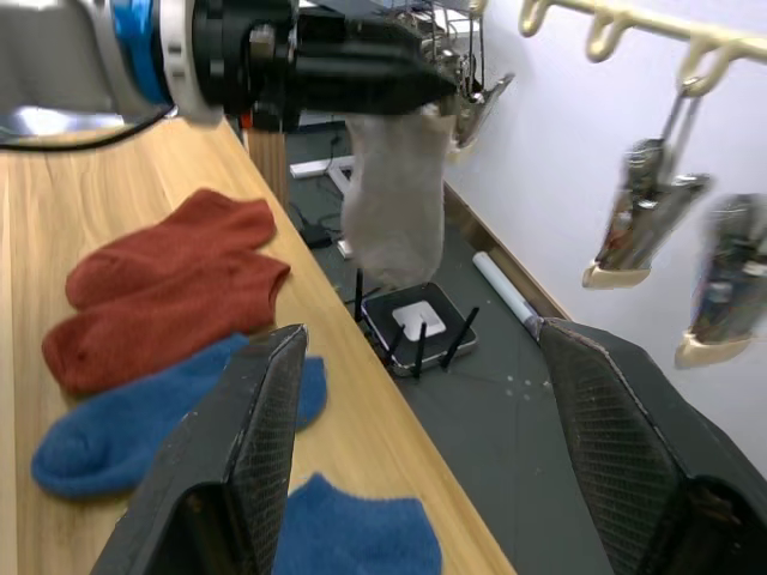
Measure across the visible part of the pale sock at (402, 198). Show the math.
Physical size ≈ 6.7 cm
Edge pixels: (345, 196), (442, 201)
Apparent size = √((442 - 345)² + (201 - 196)²) = 97 px
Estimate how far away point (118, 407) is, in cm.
30.1
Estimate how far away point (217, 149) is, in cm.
57.0
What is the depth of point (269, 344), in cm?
8.7
